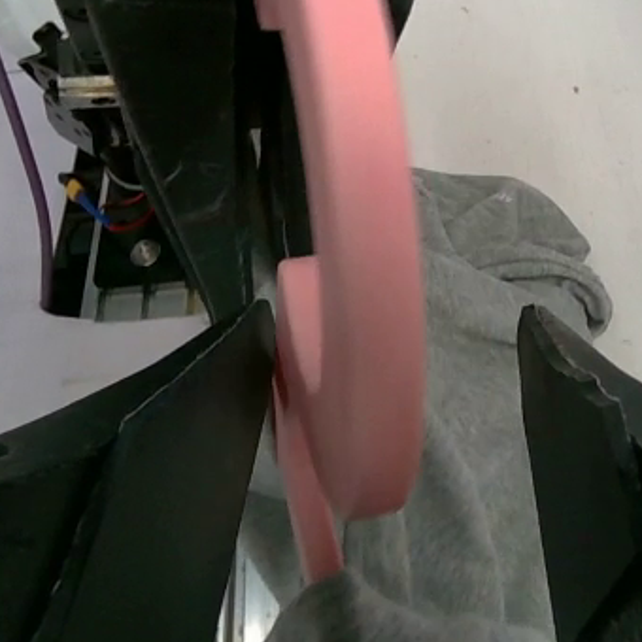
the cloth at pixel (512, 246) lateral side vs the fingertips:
right
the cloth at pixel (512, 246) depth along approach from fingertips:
20 cm
